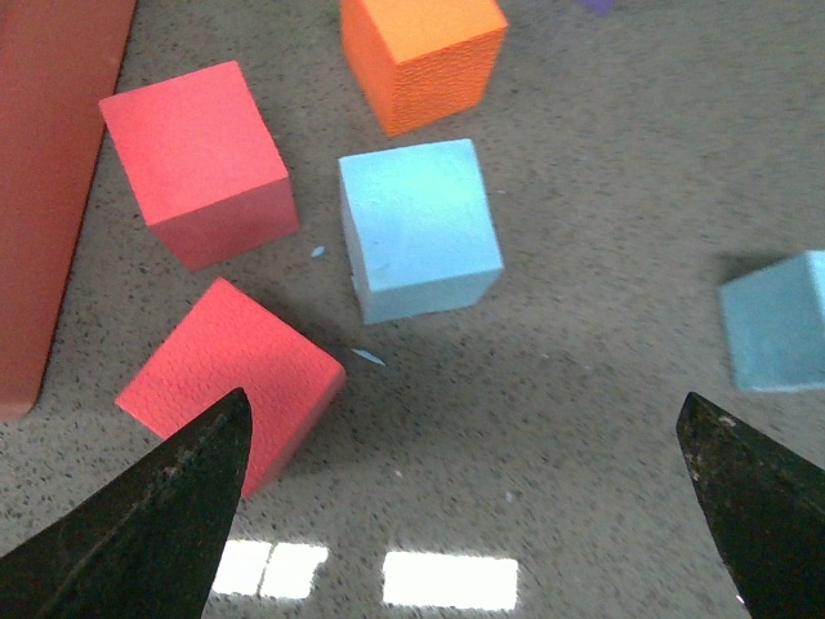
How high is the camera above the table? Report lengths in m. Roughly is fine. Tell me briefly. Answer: The lens's height over the table is 0.25 metres.
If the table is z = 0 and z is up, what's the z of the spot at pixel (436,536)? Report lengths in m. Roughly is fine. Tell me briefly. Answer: The spot at pixel (436,536) is 0.00 metres above the table.
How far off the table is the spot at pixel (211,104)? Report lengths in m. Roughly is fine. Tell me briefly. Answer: The spot at pixel (211,104) is 0.06 metres above the table.
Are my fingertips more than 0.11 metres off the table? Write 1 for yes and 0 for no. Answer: 1
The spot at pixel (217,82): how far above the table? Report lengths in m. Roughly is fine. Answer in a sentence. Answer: Measured up from the table, the spot at pixel (217,82) is at 0.06 metres.
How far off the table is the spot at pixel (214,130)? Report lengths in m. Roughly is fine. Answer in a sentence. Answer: Measured up from the table, the spot at pixel (214,130) is at 0.06 metres.
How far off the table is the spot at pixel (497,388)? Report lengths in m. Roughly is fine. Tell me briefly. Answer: The spot at pixel (497,388) is 0.00 metres above the table.
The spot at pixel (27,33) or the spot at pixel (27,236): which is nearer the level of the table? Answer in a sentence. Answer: Of the spot at pixel (27,33) and the spot at pixel (27,236), the spot at pixel (27,236) is lower.
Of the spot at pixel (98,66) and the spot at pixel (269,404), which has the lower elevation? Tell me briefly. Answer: The one that's lower is the spot at pixel (98,66).
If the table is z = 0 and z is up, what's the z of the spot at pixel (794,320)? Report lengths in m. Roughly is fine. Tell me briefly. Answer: The spot at pixel (794,320) is 0.05 metres above the table.
